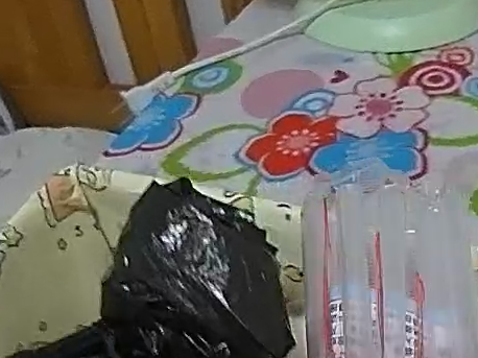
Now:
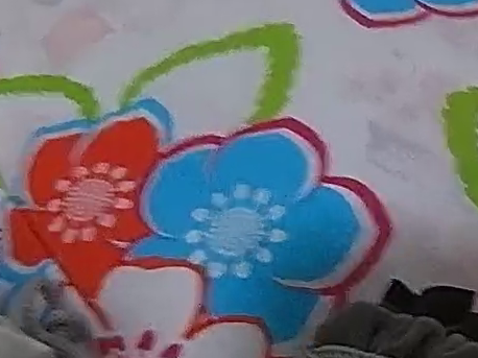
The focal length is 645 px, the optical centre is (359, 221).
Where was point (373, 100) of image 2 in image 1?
out of view
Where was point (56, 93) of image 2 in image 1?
out of view
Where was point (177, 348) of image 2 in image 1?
out of view
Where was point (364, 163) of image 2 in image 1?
out of view
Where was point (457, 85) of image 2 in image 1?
out of view
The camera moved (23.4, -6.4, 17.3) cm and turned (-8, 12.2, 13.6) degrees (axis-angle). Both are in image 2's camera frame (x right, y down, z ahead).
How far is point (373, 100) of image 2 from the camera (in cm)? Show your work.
In image 1: out of view, so can't triangulate
Estimated depth ≈ 19.8 cm
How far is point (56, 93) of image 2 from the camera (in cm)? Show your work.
In image 1: out of view, so can't triangulate
Estimated depth ≈ 21.5 cm
